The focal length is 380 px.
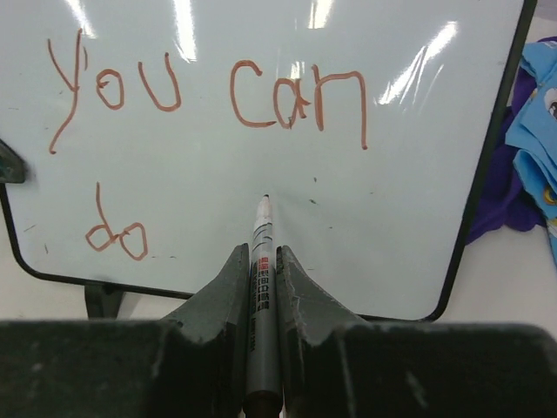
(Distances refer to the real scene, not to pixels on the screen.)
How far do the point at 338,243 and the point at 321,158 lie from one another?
0.059m

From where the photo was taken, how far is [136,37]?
208 millimetres

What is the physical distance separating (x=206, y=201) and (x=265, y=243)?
0.349 ft

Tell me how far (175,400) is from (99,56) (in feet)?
0.747

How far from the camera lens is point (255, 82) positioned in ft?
0.702

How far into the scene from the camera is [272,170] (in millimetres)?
232

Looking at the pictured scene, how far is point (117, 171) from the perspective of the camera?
239 millimetres

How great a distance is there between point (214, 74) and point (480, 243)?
25.3 cm

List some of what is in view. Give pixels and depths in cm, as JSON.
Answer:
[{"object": "grey marker", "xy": [261, 261], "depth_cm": 12.8}]

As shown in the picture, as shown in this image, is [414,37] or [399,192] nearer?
[414,37]

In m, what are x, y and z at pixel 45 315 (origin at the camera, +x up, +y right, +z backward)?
(-0.080, -0.174, -0.274)

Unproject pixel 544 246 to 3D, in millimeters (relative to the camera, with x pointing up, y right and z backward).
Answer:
(-31, 221, -317)

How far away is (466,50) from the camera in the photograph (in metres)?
0.202

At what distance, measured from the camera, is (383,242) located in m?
0.247

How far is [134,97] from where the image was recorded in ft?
0.724

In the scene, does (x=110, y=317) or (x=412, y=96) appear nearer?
(x=412, y=96)

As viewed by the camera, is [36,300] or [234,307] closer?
[234,307]

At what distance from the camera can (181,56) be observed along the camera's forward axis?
0.691ft
